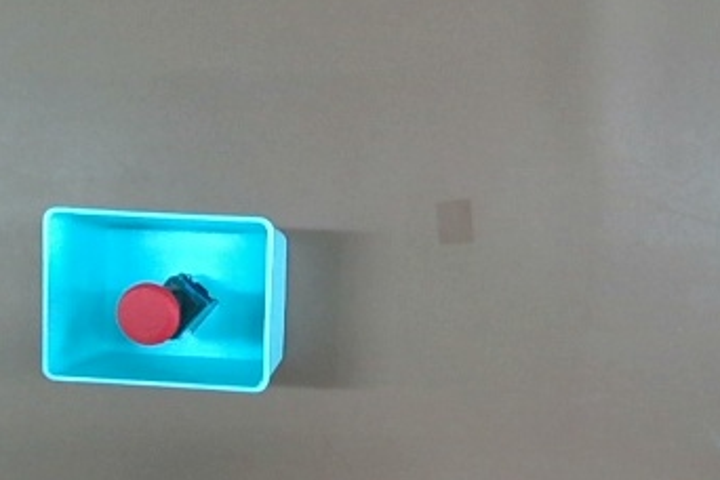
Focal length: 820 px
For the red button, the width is 3.8 centimetres.
